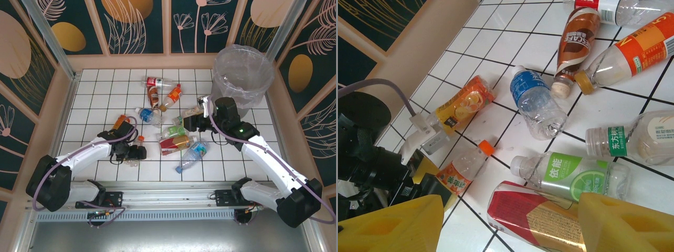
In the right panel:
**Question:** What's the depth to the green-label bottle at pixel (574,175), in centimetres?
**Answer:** Somewhere near 25.6 centimetres.

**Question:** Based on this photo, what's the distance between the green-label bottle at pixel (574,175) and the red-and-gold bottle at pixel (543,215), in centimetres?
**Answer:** Looks like 6.1 centimetres.

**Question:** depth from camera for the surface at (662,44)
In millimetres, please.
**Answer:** Maybe 279 millimetres.

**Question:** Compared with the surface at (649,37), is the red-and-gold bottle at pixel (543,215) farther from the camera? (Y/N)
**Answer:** N

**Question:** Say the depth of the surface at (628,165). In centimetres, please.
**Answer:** About 28.1 centimetres from the camera.

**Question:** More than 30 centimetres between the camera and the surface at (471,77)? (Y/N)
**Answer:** Y

